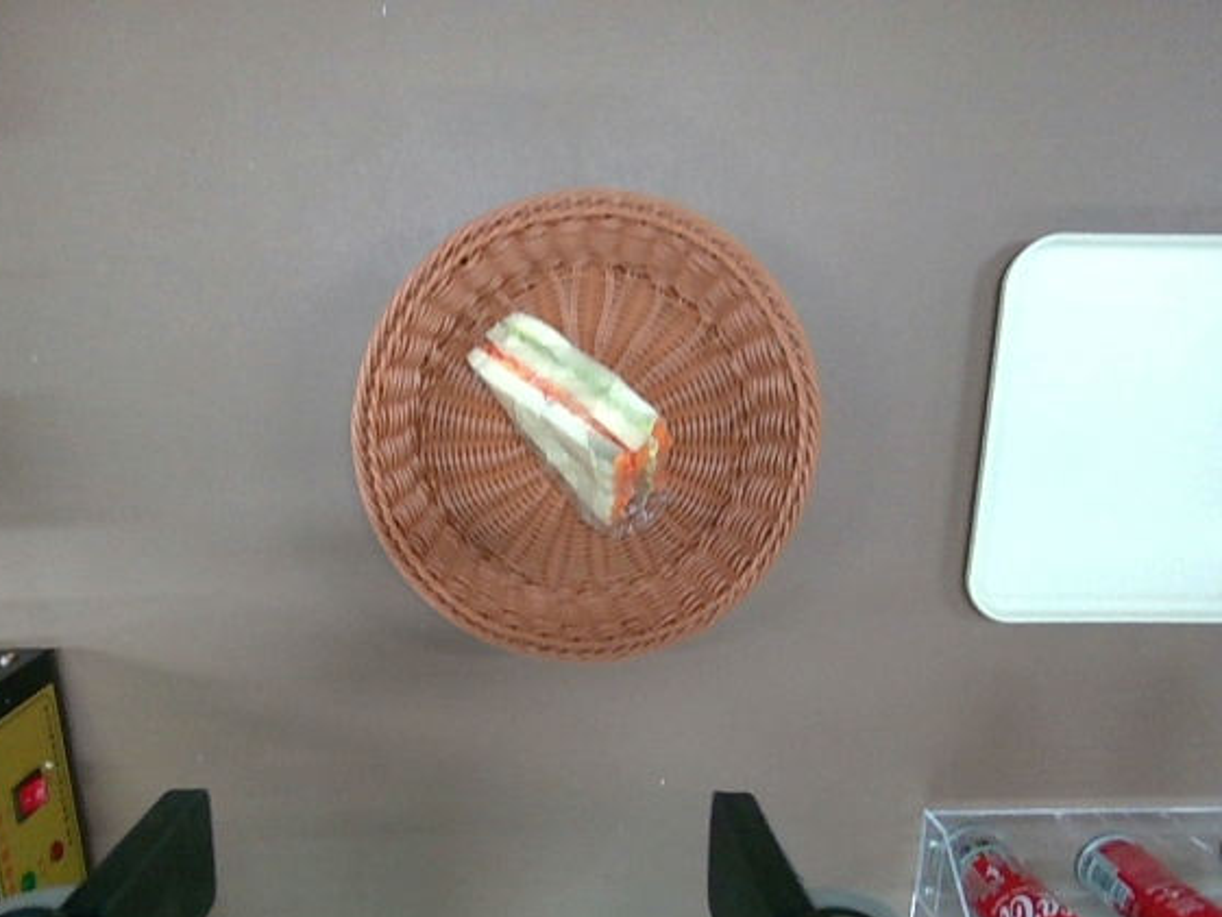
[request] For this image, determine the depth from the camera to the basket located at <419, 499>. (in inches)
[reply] About 22 in from the camera.
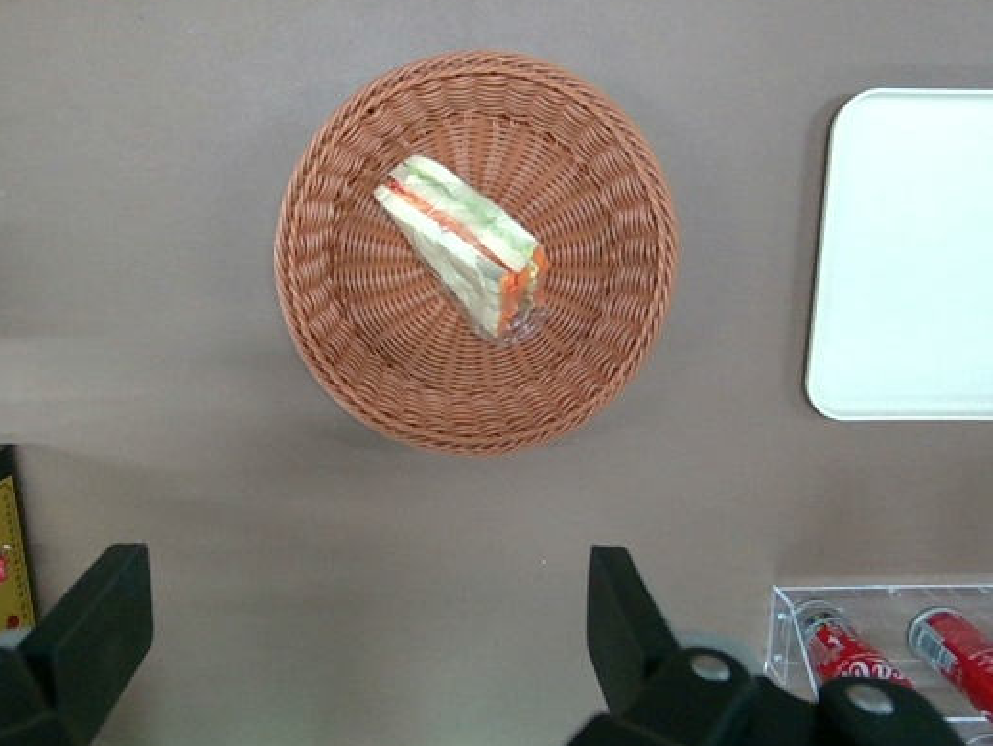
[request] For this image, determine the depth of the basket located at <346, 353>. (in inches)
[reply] About 23 in from the camera.
